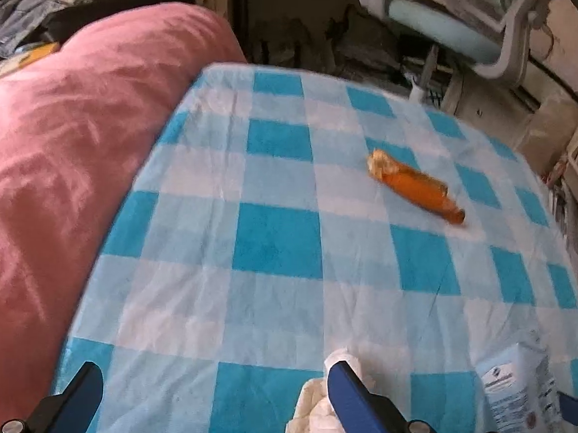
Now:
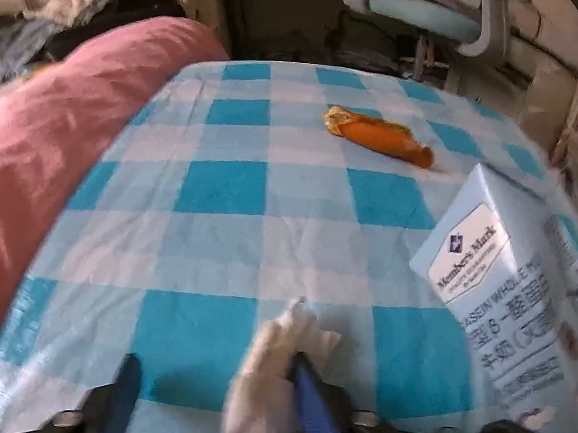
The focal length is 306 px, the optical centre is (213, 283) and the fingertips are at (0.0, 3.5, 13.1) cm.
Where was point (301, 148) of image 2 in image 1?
[347, 195]
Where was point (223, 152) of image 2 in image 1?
[272, 194]
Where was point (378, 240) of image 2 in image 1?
[417, 307]
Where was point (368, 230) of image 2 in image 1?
[409, 297]
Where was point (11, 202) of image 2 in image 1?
[36, 240]
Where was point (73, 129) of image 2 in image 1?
[97, 143]
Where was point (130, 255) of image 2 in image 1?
[194, 322]
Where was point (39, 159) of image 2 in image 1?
[62, 182]
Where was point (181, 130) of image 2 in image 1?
[221, 157]
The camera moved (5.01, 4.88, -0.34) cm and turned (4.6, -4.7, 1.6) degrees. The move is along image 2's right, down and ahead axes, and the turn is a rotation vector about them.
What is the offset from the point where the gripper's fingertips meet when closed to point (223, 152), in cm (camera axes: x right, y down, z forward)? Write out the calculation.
In image 1: (272, 194)
Lens distortion: small
With the camera's turn undone = (272, 194) rotated by (-4.6, 4.7, -1.6) degrees = (295, 217)
Shift in x = 295 − 223 = 72 px
Pixels from centre = 295 − 213 = 82 px
Depth = (focal length × move right − pixels from centre × move ahead) / shift = (306 × 5.01 − 82 × (-0.34)) / 72 = (1533.06 − (-27.88)) / 72 = 1560.94 / 72 = 21.7 cm
Right of the camera ≈ 0.8 cm
Down from the camera ≈ -9.9 cm
From the fingertips = (right, down, depth) − fingertips = (0.8, -9.9, 21.7) − (0.0, 3.5, 13.1) = (0.8, -13.4, 8.6) cm
Is that point where the fingertips would close? no
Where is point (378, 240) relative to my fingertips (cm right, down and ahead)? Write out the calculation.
In image 1: (417, 307)
Lens distortion: too large to triangulate
Estimated depth ≈ 15.3 cm
Right of the camera ≈ 9.3 cm
Down from the camera ≈ -2.4 cm
From the fingertips = (right, down, depth) − fingertips = (9.3, -2.4, 15.3) − (0.0, 3.5, 13.1) = (9.3, -5.9, 2.2) cm
Is that point where the fingertips would close? no
